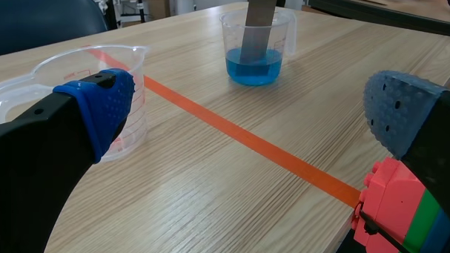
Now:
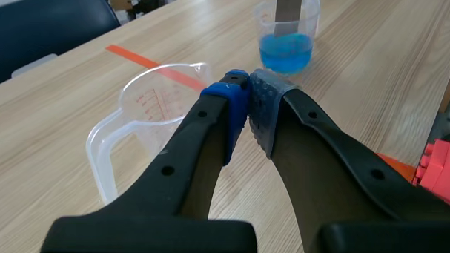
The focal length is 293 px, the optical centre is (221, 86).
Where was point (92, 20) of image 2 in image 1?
[81, 25]
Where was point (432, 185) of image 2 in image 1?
[375, 211]
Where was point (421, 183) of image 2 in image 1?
[363, 209]
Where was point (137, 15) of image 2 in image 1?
hidden
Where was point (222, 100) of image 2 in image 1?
on the gripper
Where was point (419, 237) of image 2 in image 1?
on the gripper
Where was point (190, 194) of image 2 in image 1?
on the gripper
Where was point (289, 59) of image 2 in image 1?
[253, 70]
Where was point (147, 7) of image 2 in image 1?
hidden
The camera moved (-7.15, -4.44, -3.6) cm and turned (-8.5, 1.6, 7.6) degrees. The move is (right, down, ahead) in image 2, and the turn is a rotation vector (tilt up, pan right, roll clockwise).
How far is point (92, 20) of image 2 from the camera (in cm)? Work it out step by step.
Match in image 1: (81, 25)
Lens distortion: small
Without the rotation = (81, 25) rotated by (8.5, -1.6, -7.6) degrees = (55, -2)
Parallax in x = 55 - 92 = -37 px
Pixels from centre = 55 - 221 = -166 px
Depth = (focal length × move right - pixels from centre × move ahead) / parallax = (293 × (-7.15) - (-166) × (-3.6)) / (-37) = (-2094.95 - 597.6) / (-37) = -2692.55 / (-37) = 72.8 cm
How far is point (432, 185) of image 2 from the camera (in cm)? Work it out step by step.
Match in image 1: (375, 211)
Lens distortion: small
Without the rotation = (375, 211) rotated by (8.5, -1.6, -7.6) degrees = (370, 142)
Parallax in x = 370 - 432 = -62 px
Pixels from centre = 370 - 221 = 149 px
Depth = (focal length × move right - pixels from centre × move ahead) / parallax = (293 × (-7.15) - 149 × (-3.6)) / (-62) = (-2094.95 - (-536.4)) / (-62) = -1558.55 / (-62) = 25.1 cm
